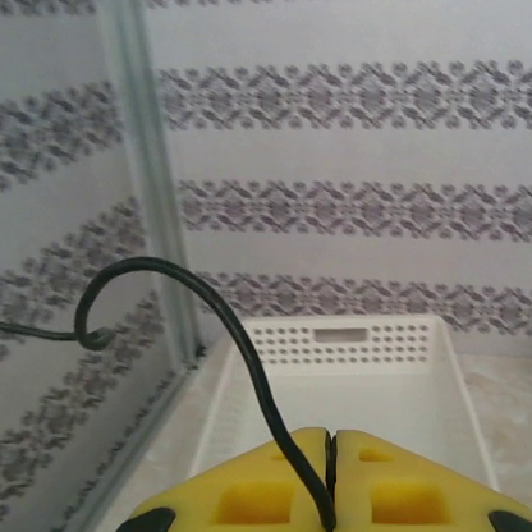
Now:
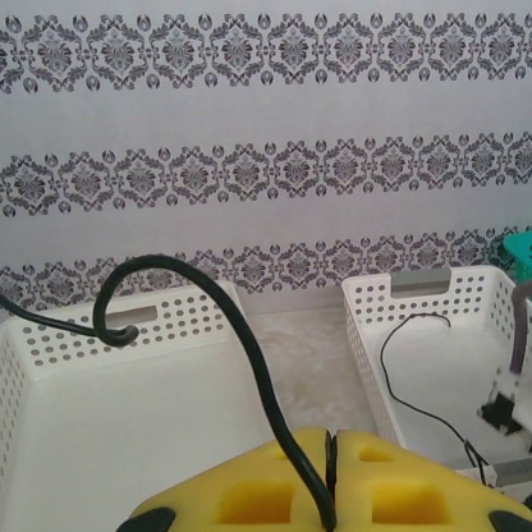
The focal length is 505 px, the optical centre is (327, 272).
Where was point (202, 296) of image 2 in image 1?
[411, 326]
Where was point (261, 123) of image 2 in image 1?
[496, 166]
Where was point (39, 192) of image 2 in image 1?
[284, 213]
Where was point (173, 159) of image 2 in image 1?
[404, 194]
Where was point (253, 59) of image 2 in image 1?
[498, 104]
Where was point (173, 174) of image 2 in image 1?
[402, 208]
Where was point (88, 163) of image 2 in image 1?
[330, 191]
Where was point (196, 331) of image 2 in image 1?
[399, 359]
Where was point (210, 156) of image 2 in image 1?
[439, 194]
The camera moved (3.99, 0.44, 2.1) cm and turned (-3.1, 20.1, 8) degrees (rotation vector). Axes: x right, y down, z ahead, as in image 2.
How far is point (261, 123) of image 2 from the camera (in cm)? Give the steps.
Same point in image 1: (496, 166)
Lens distortion: small
With the camera's turn undone = (496, 166) rotated by (3.1, -20.1, -8) degrees = (297, 133)
Parallax in x = 297 − 261 = 36 px
Pixels from centre = 297 − 327 = -30 px
Depth = (focal length × move right − pixels from centre × move ahead) ÷ parallax = (505 × 3.99 − (-30) × 2.1) ÷ 36 = (2014.95 − (-63)) ÷ 36 = 2077.95 ÷ 36 = 57.7 cm
